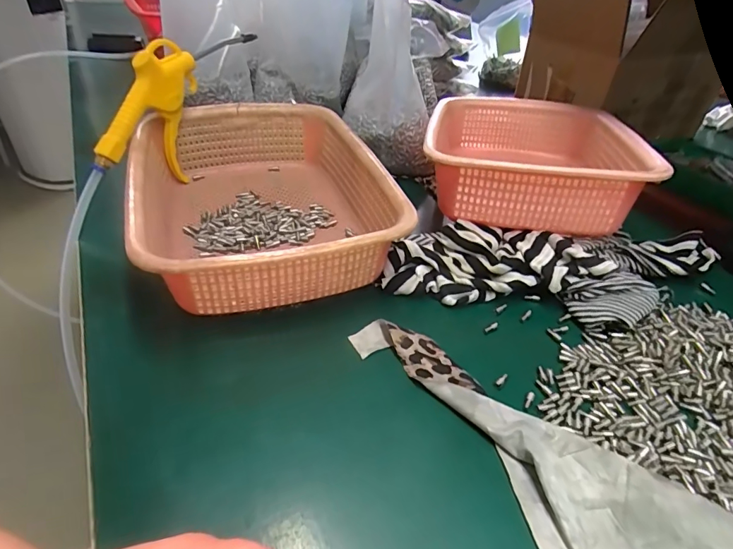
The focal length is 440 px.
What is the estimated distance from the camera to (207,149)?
51.6 cm

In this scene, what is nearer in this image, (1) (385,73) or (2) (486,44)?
(1) (385,73)

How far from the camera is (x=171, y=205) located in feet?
1.493

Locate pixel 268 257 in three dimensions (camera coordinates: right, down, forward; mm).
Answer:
(-64, -11, 289)

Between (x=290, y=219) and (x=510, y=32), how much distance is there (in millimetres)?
737

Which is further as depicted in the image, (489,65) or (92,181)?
(489,65)

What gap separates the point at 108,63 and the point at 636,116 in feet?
3.468

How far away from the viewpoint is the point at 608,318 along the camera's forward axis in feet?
1.177

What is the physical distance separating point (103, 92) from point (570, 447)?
1.195 m

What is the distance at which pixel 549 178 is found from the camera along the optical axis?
14.88 inches

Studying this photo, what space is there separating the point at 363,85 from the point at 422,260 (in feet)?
0.863

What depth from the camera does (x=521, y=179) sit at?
0.385 meters

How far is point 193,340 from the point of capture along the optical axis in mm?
355

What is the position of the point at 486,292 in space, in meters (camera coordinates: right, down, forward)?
(0.106, 0.016, 0.387)

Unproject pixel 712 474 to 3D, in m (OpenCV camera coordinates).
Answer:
(0.206, 0.120, 0.262)

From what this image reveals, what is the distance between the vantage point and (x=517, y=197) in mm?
397

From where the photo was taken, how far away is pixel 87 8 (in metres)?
1.732

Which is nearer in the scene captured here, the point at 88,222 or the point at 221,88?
the point at 88,222

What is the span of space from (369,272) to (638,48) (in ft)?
1.584

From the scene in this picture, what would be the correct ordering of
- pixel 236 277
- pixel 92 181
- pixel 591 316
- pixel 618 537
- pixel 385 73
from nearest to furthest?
1. pixel 618 537
2. pixel 236 277
3. pixel 591 316
4. pixel 92 181
5. pixel 385 73

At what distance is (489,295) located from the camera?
388 millimetres

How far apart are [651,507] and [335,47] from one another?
60.6 centimetres

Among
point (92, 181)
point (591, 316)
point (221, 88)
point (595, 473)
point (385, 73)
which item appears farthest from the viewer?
point (221, 88)
